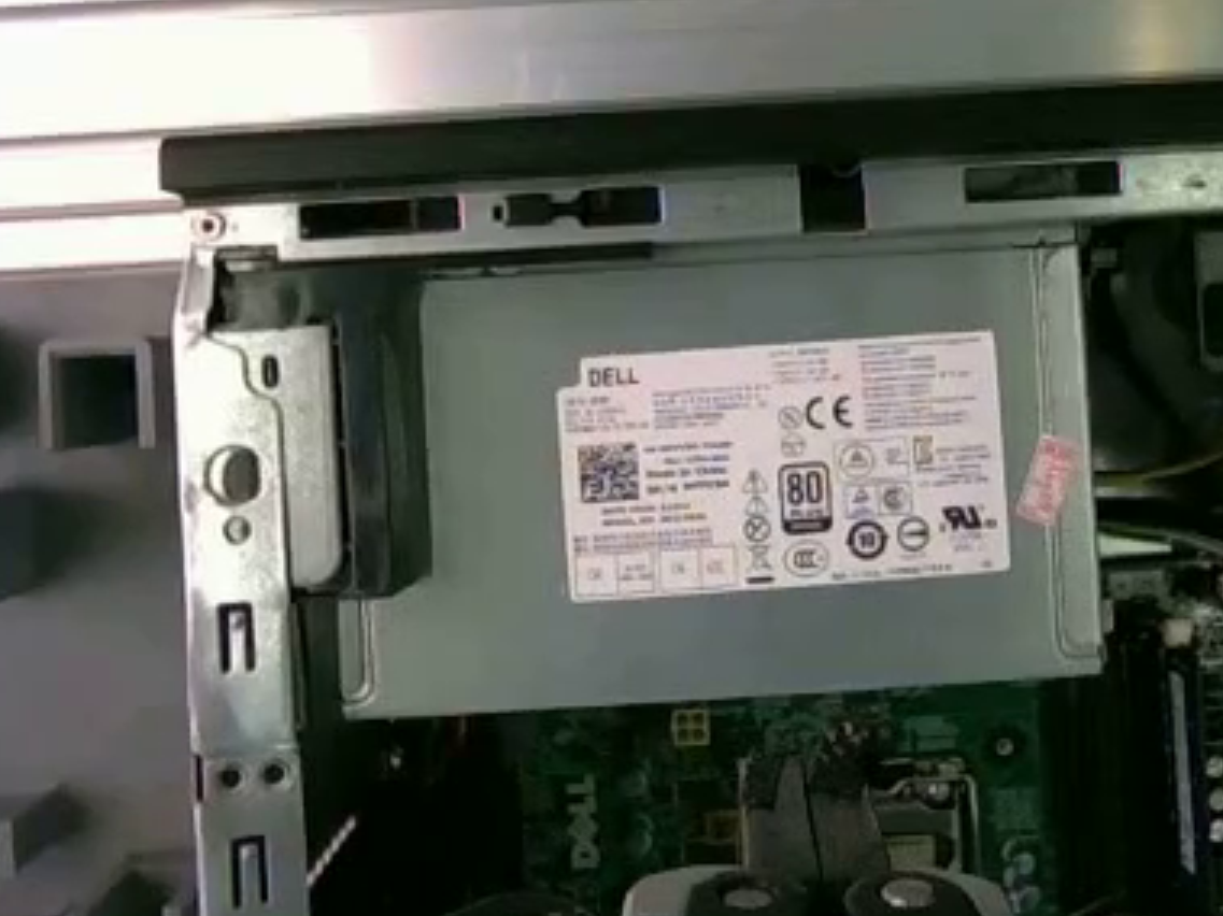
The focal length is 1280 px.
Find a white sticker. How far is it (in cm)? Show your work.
Pixel: (805, 462)
Edge pixels: (561, 481), (1003, 452)
Size in pixels = √((1003 - 561)² + (481 - 452)²) = 443 px
Physical size ≈ 7.7 cm
Depth = focal length · physical size / size in pixels = 1280 · 7.7 / 443 = 22.2 cm
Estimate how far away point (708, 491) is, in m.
0.223
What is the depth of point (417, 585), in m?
0.221
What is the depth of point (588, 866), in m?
0.358
